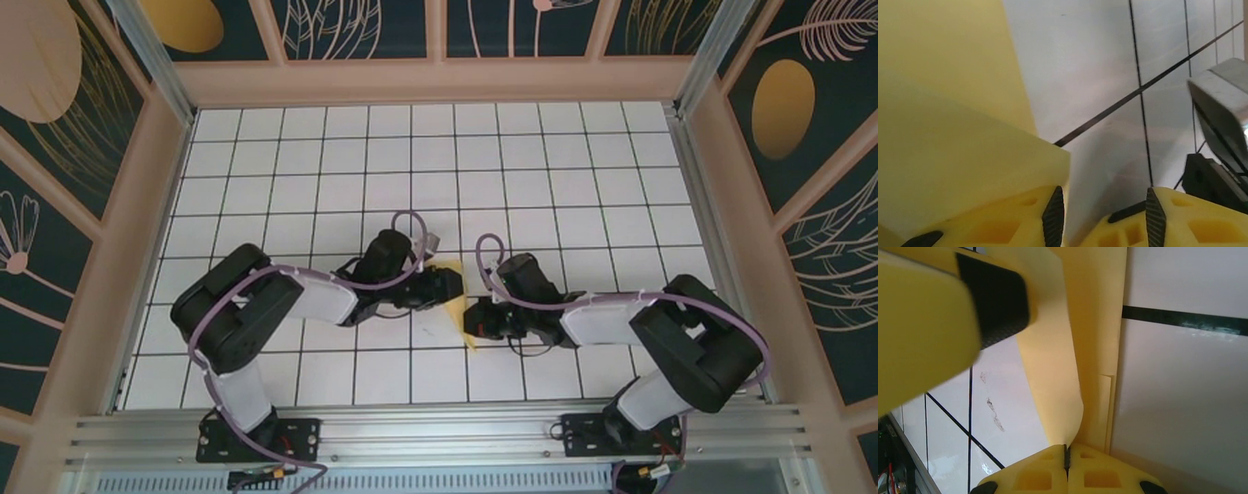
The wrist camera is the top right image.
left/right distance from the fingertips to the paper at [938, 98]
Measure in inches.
left 1.9

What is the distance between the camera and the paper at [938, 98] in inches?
3.3

